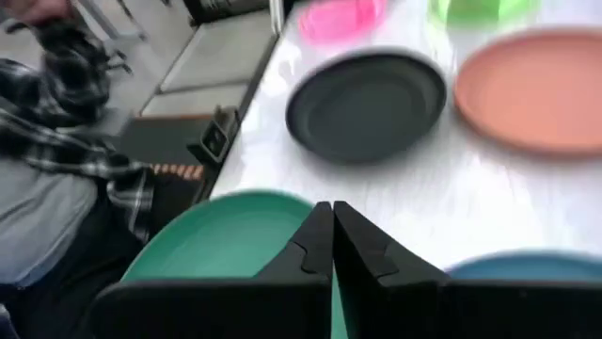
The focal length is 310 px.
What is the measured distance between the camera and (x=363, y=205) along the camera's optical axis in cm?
32.1

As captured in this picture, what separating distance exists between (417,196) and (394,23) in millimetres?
339

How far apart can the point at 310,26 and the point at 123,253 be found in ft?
1.644

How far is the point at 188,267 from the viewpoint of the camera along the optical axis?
33.9 cm

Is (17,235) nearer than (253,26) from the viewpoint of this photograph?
Yes

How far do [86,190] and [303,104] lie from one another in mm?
317

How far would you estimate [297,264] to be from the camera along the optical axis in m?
0.063

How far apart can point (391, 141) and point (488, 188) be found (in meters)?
0.112

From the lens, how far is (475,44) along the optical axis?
41.4 centimetres

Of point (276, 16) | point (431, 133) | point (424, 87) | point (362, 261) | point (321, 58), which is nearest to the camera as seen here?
point (362, 261)

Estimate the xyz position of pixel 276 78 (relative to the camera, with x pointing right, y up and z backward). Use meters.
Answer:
(-0.047, 0.156, -0.519)

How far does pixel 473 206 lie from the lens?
284 mm

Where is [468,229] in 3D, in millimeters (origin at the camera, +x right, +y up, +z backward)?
(148, -53, -273)

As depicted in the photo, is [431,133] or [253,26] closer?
[431,133]

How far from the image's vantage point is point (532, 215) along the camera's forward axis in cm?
26.3

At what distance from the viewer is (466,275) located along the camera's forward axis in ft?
0.776

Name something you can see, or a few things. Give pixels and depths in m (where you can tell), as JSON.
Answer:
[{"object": "plaid shirt", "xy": [56, 112]}, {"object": "black plate", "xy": [366, 94], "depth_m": 0.421}, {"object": "teal-green plate", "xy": [221, 239], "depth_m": 0.346}, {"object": "tan-orange plate", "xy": [536, 89], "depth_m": 0.338}]

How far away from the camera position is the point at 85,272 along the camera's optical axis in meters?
0.391
